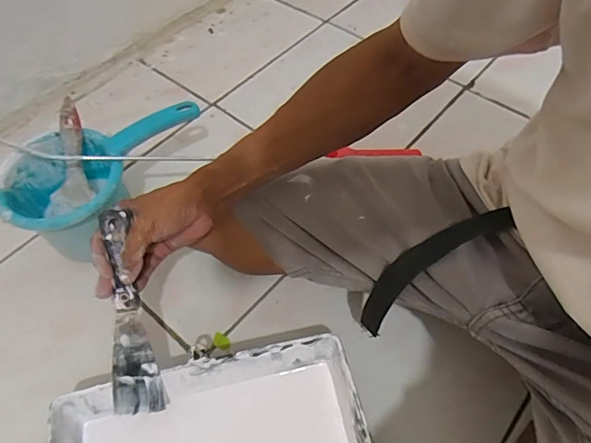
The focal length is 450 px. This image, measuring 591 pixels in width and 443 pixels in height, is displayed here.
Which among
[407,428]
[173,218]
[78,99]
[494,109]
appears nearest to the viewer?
[173,218]

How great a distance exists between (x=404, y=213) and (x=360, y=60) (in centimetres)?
14.7

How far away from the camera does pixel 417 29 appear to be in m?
0.348

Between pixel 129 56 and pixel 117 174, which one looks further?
pixel 129 56

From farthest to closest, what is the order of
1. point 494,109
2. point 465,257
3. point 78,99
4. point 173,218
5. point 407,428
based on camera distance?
1. point 78,99
2. point 494,109
3. point 407,428
4. point 173,218
5. point 465,257

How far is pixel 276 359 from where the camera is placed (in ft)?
1.557

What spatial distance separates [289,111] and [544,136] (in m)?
0.217

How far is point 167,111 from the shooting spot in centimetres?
58.0

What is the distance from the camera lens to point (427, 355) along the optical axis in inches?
20.73

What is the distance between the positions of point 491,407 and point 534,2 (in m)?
0.407

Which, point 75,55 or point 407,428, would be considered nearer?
point 407,428

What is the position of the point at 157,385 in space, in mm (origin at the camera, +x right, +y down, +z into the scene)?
(-139, 166, 453)

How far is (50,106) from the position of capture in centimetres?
81.5

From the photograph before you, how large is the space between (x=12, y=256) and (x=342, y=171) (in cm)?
46.7

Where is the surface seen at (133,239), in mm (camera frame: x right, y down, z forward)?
(-148, 17, 411)

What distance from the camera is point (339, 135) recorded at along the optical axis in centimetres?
43.3

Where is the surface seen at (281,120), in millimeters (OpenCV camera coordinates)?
(-14, -97, 429)

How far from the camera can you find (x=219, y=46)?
86.1cm

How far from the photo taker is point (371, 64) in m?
0.407

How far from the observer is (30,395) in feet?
1.687

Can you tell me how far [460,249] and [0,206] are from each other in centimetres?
49.3

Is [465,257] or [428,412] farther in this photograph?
[428,412]

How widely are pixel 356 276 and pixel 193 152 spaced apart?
1.283 feet
